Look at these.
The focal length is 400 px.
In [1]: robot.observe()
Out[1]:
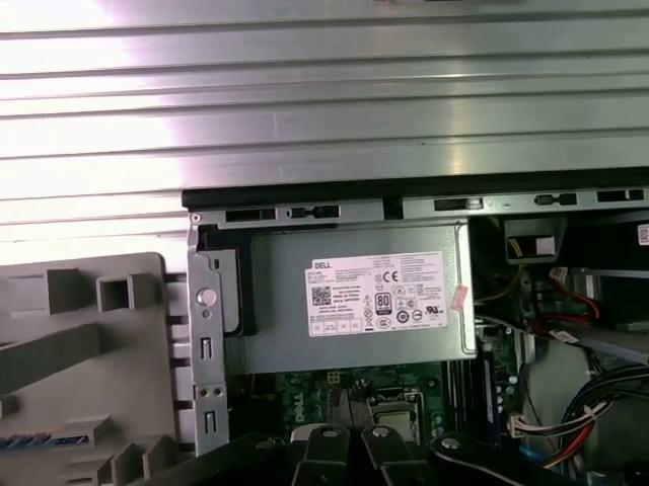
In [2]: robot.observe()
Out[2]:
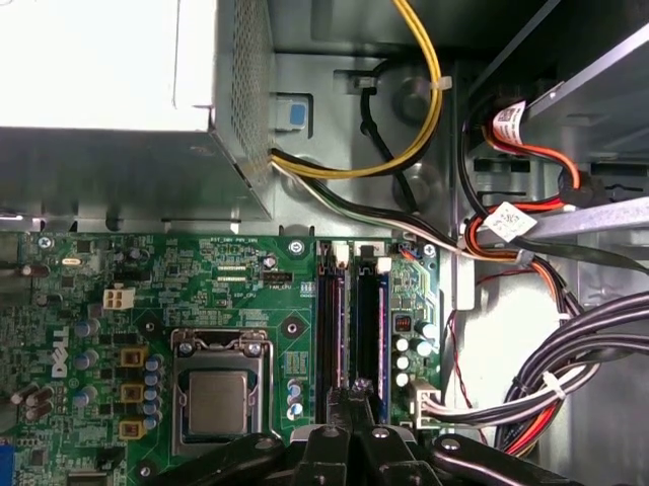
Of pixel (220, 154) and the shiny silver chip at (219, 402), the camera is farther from the shiny silver chip at (219, 402).
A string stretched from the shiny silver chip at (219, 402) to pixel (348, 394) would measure 4 in.
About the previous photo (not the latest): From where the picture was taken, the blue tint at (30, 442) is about 14 in away.
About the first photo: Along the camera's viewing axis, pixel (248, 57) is 15 in out.
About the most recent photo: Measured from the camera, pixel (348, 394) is 6 in away.
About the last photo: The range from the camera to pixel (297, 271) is 9 in.
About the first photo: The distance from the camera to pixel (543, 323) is 13 in.
